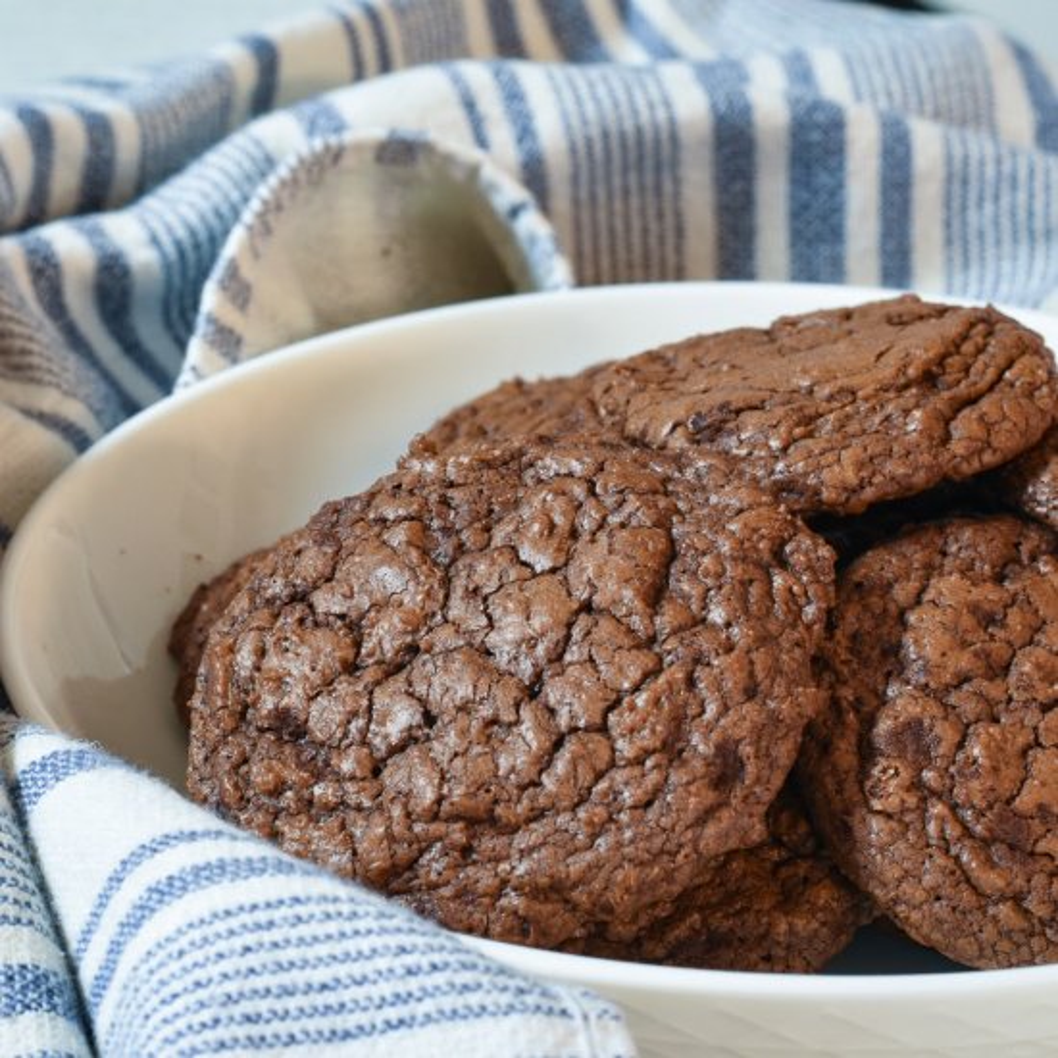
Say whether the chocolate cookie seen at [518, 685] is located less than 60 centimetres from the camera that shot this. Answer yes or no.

Yes.

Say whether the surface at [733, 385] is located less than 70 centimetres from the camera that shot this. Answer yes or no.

Yes.

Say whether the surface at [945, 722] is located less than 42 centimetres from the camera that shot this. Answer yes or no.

Yes.

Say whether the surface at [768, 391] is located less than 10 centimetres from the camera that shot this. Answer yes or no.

No.

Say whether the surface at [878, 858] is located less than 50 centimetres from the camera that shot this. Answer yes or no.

Yes.

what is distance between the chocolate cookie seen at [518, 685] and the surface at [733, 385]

Roughly 2.3 inches in a straight line.

